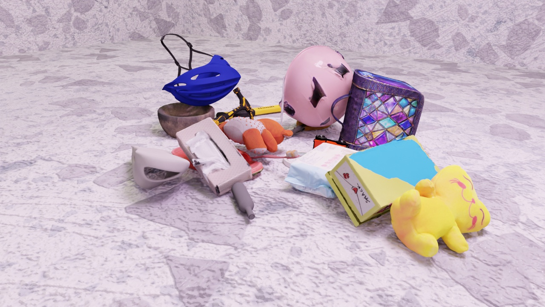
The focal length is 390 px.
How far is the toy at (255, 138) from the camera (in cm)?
98.6
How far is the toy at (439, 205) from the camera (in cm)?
69.0
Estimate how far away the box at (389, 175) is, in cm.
77.2
